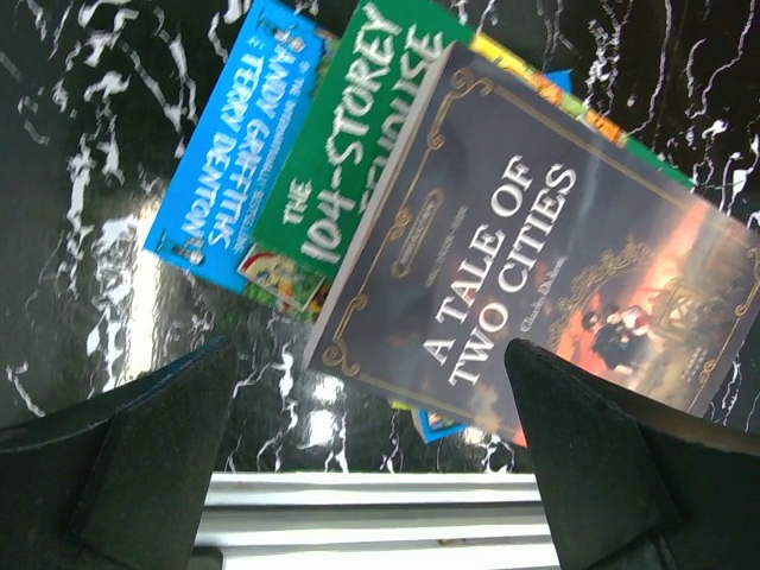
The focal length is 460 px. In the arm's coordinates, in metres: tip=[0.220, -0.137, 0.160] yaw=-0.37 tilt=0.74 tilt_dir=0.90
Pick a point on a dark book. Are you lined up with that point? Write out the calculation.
Dark book: at (511, 225)
Going straight down, the gripper lands at: (348, 318)
Gap right in the picture ≈ 0.071 m
Gap up in the picture ≈ 0.038 m
Picture right, in the arm's axes = (cos(yaw), sin(yaw)) = (cos(-0.37), sin(-0.37)) = (0.932, -0.362)
Picture up, in the arm's axes = (-sin(yaw), cos(yaw)) = (0.362, 0.932)
Move = gap right * picture right + gap up * picture up = 0.071 * (0.932, -0.362) + 0.038 * (0.362, 0.932) = (0.080, 0.010) m
Target = tip + move = (0.220, -0.137) + (0.080, 0.010) = (0.300, -0.127) m
Distance to move = sqrt(0.080^2 + 0.010^2) = 0.081 m
Lined up (within 0.02 m)? 0.081 >= 0.02, so no
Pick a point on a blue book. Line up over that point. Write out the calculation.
Blue book: at (254, 113)
Going straight down, the gripper lands at: (348, 318)
Gap right in the picture ≈ -0.035 m
Gap up in the picture ≈ 0.088 m
Picture right, in the arm's axes = (cos(yaw), sin(yaw)) = (cos(-0.37), sin(-0.37)) = (0.932, -0.362)
Picture up, in the arm's axes = (-sin(yaw), cos(yaw)) = (0.362, 0.932)
Move = gap right * picture right + gap up * picture up = -0.035 * (0.932, -0.362) + 0.088 * (0.362, 0.932) = (-0.001, 0.095) m
Target = tip + move = (0.220, -0.137) + (-0.001, 0.095) = (0.219, -0.042) m
Distance to move = sqrt((-0.001)^2 + 0.095^2) = 0.095 m
Lined up to begin with (within 0.02 m)? 0.095 >= 0.02, so no
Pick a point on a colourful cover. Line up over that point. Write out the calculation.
Colourful cover: at (304, 230)
Going straight down, the gripper lands at: (348, 318)
Gap right in the picture ≈ -0.016 m
Gap up in the picture ≈ 0.035 m
Picture right, in the arm's axes = (cos(yaw), sin(yaw)) = (cos(-0.37), sin(-0.37)) = (0.932, -0.362)
Picture up, in the arm's axes = (-sin(yaw), cos(yaw)) = (0.362, 0.932)
Move = gap right * picture right + gap up * picture up = -0.016 * (0.932, -0.362) + 0.035 * (0.362, 0.932) = (-0.002, 0.038) m
Target = tip + move = (0.220, -0.137) + (-0.002, 0.038) = (0.218, -0.099) m
Distance to move = sqrt((-0.002)^2 + 0.038^2) = 0.038 m
Lined up to begin with (within 0.02 m)? 0.038 >= 0.02, so no
